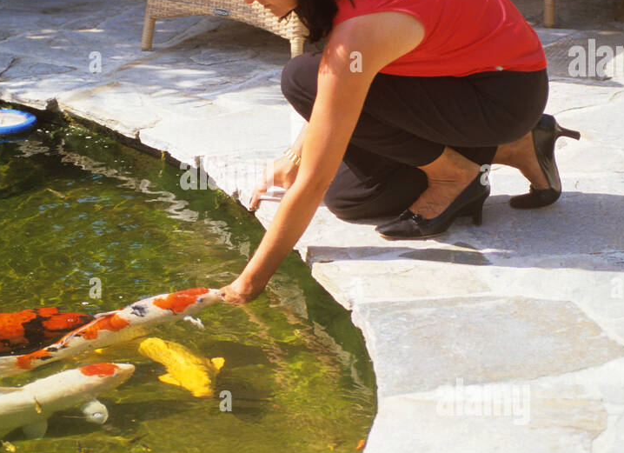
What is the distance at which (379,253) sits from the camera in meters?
3.40

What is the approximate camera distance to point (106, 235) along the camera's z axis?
12.5ft

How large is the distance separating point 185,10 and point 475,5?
2.28 m

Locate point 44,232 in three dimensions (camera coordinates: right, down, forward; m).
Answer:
(-0.96, 0.02, 3.82)

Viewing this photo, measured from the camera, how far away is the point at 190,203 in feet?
13.2

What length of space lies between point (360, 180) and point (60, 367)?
1.16 m

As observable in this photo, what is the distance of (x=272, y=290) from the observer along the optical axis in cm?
346

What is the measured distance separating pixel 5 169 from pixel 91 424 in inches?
71.7

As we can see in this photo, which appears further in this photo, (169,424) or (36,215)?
(36,215)

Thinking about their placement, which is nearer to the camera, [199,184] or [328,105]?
[328,105]

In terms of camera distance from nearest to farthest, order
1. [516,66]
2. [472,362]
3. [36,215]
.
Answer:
[472,362] < [516,66] < [36,215]

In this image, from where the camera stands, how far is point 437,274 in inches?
128

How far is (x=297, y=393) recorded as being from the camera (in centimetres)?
296

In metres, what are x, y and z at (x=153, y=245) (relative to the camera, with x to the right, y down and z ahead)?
(-0.55, 0.07, 3.72)

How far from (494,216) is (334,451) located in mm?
1217

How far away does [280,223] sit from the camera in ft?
9.34

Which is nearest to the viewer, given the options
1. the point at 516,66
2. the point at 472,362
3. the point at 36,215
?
the point at 472,362

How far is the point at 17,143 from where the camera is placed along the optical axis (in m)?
4.55

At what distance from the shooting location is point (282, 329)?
326 centimetres

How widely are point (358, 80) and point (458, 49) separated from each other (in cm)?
51

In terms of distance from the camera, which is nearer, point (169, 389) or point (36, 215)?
point (169, 389)

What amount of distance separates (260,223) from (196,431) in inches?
46.1

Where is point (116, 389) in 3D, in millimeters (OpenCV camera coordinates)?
(-526, 442, 2897)
